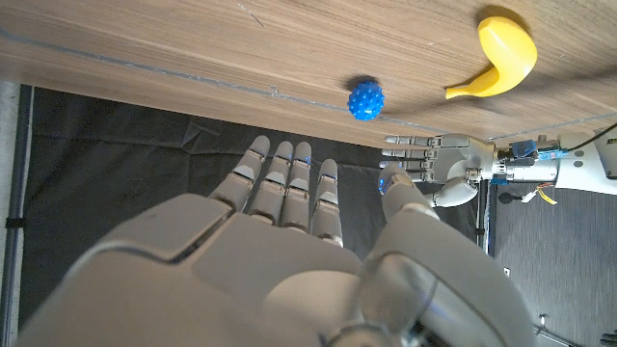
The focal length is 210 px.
Prompt: Let me know the depth of the spot at <157, 38>. Roughly is fine.
Response: 31 centimetres

Prompt: From this vantage point, how far off is the spot at <239, 14>? Roughly is fine.
Response: 26 centimetres

Prompt: If I drew a straight line from the spot at <199, 71> to the spot at <290, 24>, how long would it be? Roughly is fine.
Response: 22 centimetres

